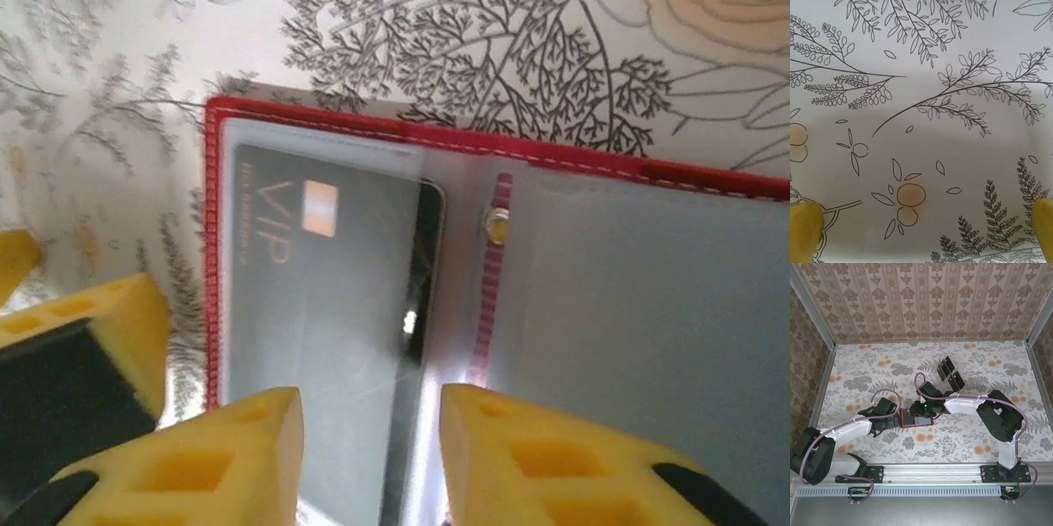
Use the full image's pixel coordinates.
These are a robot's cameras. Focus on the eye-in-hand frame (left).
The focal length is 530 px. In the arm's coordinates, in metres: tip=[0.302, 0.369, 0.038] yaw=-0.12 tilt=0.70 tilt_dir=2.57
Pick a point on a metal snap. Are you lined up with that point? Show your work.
Metal snap: pixel (496, 230)
Where the gripper would land if it went straight down: (426, 369)
Gap right in the picture ≈ 0.013 m
Gap up in the picture ≈ 0.030 m
Picture right, in the arm's axes = (cos(yaw), sin(yaw)) = (cos(-0.12), sin(-0.12)) = (0.993, -0.120)
Picture up, in the arm's axes = (-sin(yaw), cos(yaw)) = (0.120, 0.993)
Move = gap right × picture right + gap up × picture up = 0.013 × (0.993, -0.120) + 0.030 × (0.120, 0.993) = (0.017, 0.028) m
Target = tip + move = (0.302, 0.369) + (0.017, 0.028) = (0.319, 0.397) m
Length of the move = √(0.017² + 0.028²) = 0.033 m
Lined up (within 0.02 m)? 0.033 ≥ 0.02, so no
